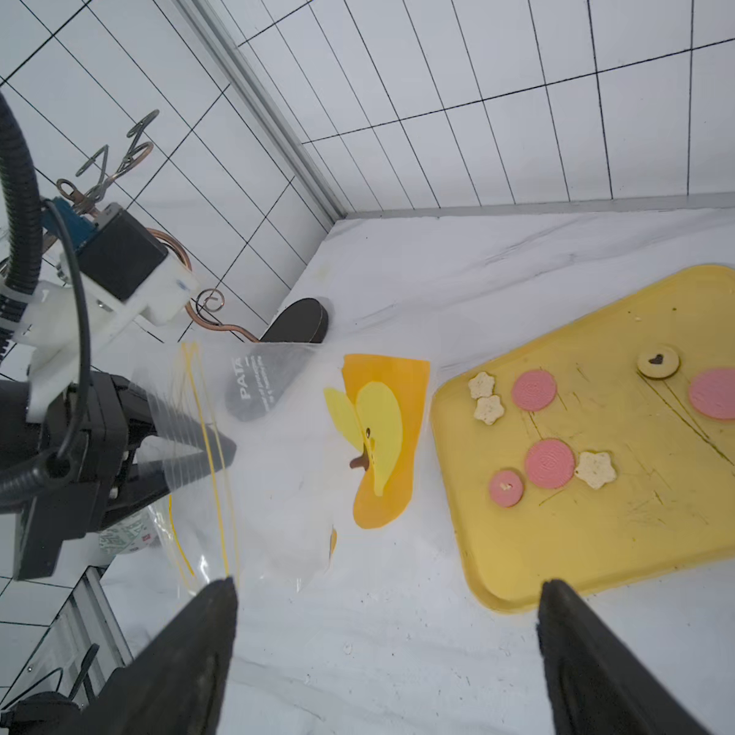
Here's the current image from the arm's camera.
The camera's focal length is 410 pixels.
Q1. left/right distance from the fingertips to the yellow tray @ (705, 509)
Tell me briefly.
A1. It comes to 0.231 m to the right.

Q2. Distance between end-effector fingertips and the cookies @ (550, 463)? Tell me briefly.
A2. Estimated at 0.311 m.

Q3. How deep is the yellow tray @ (705, 509) relative to the fingertips, in the gripper's pointing direction? Tell me briefly.
A3. About 0.164 m along the axis.

